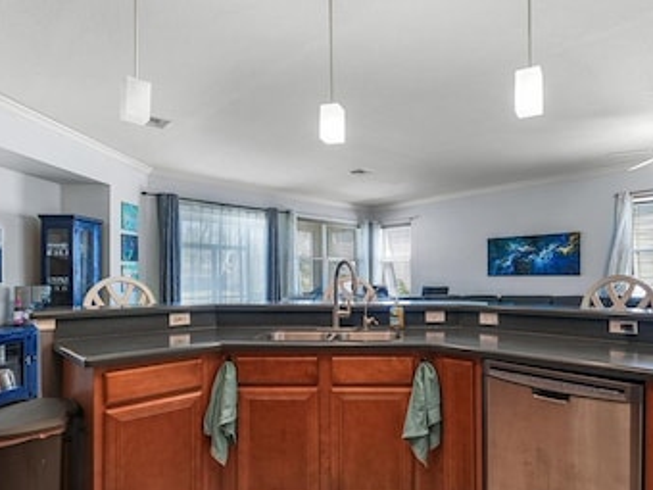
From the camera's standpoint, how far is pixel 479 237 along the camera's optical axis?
264 inches

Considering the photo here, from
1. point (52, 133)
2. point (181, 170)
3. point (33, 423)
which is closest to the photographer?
point (33, 423)

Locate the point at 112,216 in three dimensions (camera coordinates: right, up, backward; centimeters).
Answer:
(-230, 27, -519)

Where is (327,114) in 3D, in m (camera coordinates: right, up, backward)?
(0.03, 0.62, -2.21)

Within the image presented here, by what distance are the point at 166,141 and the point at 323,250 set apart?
144 inches

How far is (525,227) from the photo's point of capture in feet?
20.1

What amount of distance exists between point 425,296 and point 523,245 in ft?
5.94

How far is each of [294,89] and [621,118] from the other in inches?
110

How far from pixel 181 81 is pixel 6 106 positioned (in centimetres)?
164

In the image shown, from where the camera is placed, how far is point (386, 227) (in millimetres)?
8261

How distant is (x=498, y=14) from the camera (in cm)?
232

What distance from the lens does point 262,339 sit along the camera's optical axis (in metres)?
2.21

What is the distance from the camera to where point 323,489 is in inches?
77.2

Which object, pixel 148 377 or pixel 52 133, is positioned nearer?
pixel 148 377

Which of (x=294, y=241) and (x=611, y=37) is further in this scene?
(x=294, y=241)

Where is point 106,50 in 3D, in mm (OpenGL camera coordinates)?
(-1302, 1159, -2979)

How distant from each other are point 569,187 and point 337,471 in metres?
5.31

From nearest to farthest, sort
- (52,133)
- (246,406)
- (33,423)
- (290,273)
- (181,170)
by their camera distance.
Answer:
(33,423)
(246,406)
(52,133)
(181,170)
(290,273)

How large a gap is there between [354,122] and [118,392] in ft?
9.87

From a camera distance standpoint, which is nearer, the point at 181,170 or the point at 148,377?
the point at 148,377

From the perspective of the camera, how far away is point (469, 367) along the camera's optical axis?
1794 mm

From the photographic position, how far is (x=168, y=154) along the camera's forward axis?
5218mm

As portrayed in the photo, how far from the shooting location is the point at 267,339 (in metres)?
2.21
